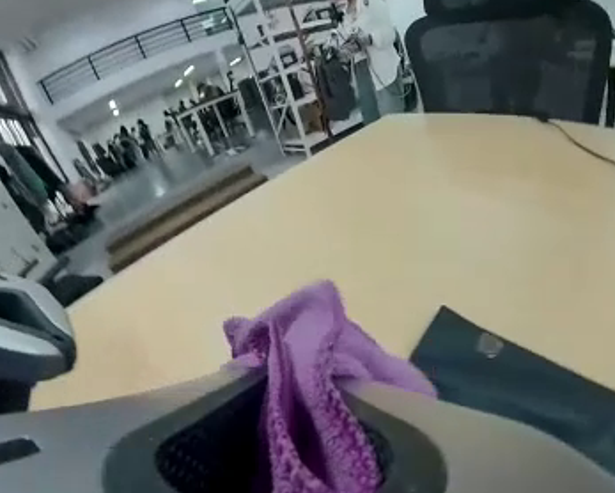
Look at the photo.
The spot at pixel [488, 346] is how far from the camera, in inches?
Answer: 6.4 inches
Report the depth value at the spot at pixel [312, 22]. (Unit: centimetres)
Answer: 246.3 centimetres
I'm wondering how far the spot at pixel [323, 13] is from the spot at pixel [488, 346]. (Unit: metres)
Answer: 3.583 metres
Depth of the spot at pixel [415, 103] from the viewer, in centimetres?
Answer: 183.9 centimetres
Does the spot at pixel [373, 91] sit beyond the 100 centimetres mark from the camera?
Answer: yep
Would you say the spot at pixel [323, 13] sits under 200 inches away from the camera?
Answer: yep
